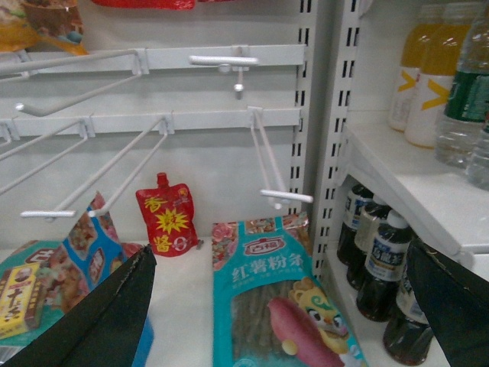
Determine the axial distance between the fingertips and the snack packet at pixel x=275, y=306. 21.9cm
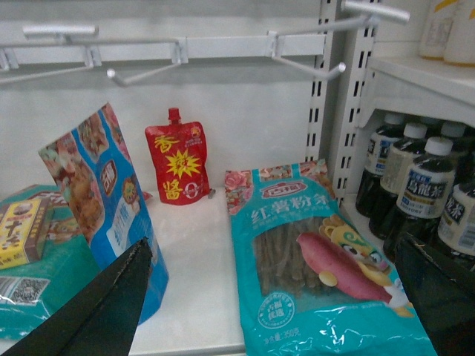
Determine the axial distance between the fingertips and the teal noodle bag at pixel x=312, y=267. 17.7cm
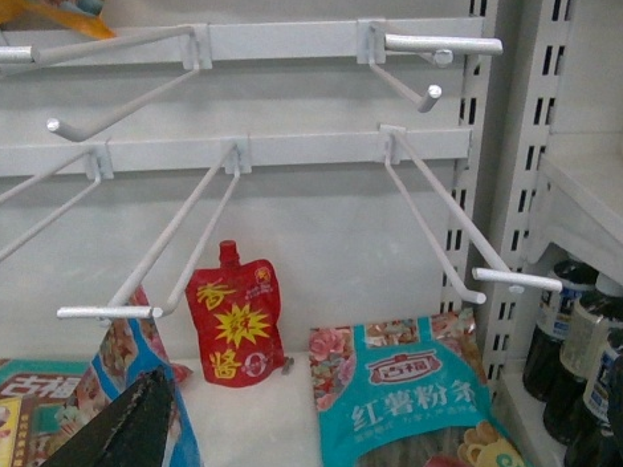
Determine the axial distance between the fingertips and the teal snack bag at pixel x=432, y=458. 23.4cm
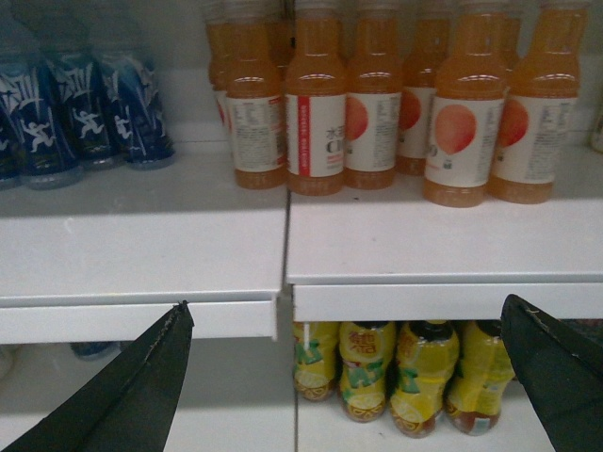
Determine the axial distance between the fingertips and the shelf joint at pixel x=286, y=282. 16.4cm
